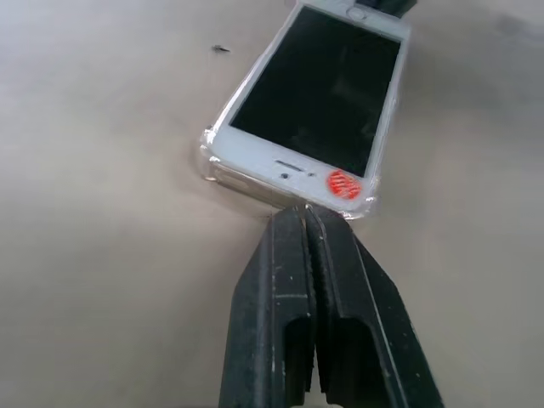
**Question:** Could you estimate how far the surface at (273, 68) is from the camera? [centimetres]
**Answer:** 13 centimetres.

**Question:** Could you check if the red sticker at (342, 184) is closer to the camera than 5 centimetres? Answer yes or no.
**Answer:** No.

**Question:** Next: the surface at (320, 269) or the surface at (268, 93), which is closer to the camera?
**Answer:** The surface at (320, 269).

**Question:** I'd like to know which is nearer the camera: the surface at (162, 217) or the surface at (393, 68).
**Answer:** The surface at (162, 217).

